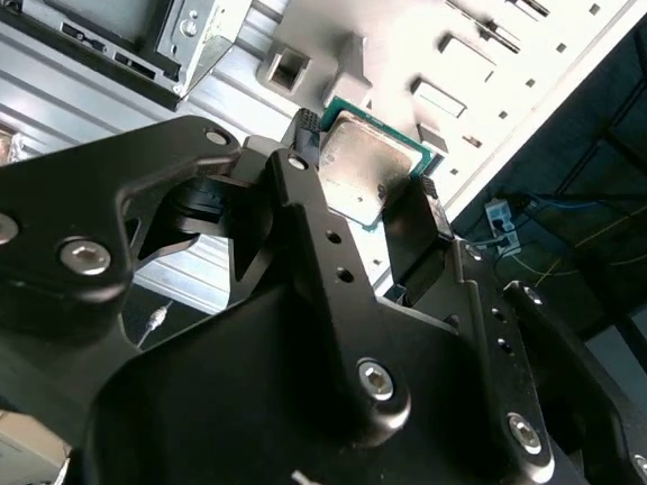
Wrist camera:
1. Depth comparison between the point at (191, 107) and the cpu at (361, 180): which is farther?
The point at (191, 107)
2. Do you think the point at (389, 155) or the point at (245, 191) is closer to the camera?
The point at (245, 191)
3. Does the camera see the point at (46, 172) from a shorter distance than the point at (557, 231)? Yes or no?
Yes
